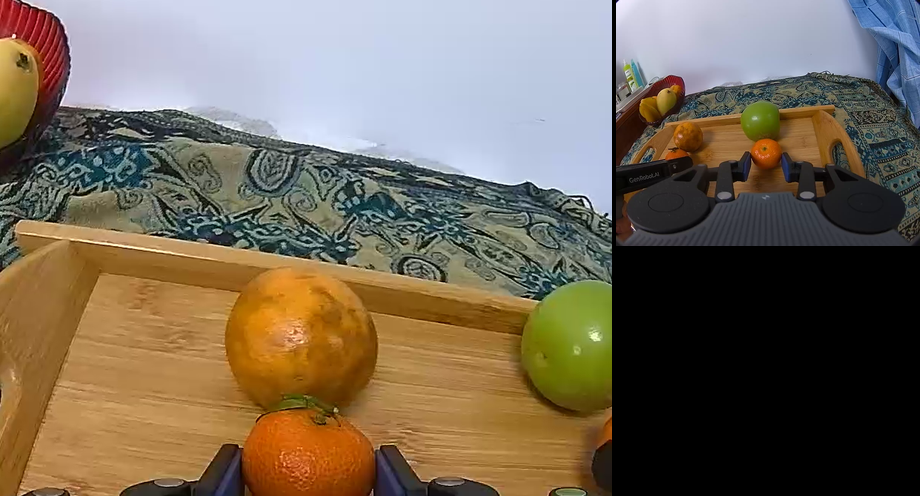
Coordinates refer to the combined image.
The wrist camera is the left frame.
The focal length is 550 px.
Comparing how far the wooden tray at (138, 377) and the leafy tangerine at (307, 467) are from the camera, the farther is the wooden tray.
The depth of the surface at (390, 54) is 525 mm.
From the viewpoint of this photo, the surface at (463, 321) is 261 mm away.
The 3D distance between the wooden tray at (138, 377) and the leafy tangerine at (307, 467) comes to 91 mm.
